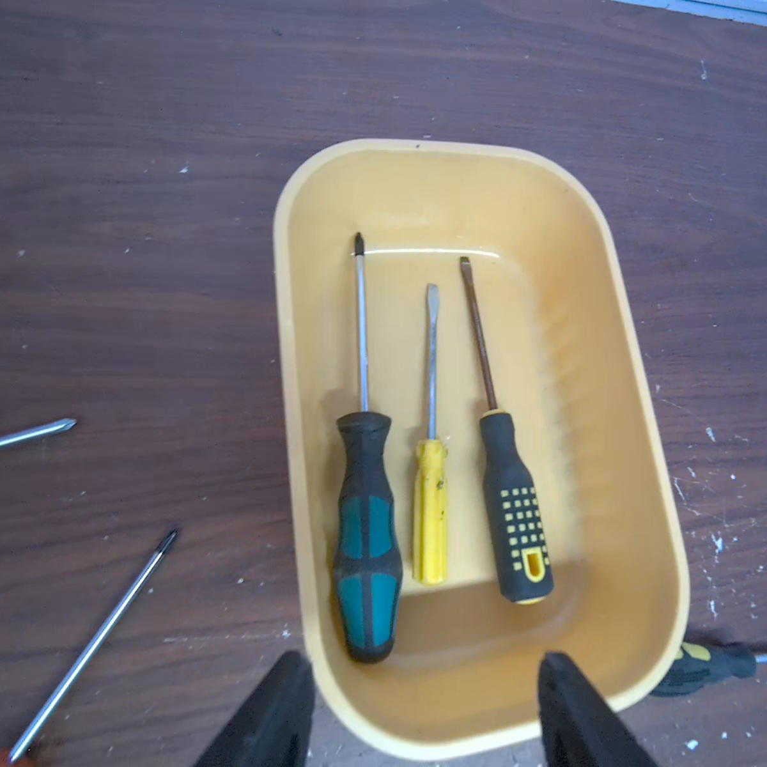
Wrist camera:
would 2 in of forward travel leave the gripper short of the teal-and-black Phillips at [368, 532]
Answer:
Yes
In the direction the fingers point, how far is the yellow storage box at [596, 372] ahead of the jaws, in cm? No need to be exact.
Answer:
15 cm
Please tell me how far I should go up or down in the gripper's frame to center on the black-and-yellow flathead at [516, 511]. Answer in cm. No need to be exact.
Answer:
5 cm down
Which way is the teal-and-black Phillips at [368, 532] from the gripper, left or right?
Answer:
Left
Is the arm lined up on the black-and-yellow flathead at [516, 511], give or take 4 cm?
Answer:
No
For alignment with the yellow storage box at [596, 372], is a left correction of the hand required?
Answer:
No
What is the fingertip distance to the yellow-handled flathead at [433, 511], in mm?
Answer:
123 mm
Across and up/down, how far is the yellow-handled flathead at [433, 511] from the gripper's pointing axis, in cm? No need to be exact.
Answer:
1 cm right, 5 cm down
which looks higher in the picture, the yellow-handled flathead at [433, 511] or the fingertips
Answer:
The yellow-handled flathead at [433, 511]
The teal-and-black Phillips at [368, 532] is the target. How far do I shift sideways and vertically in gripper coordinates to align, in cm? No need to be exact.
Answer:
2 cm left, 5 cm down
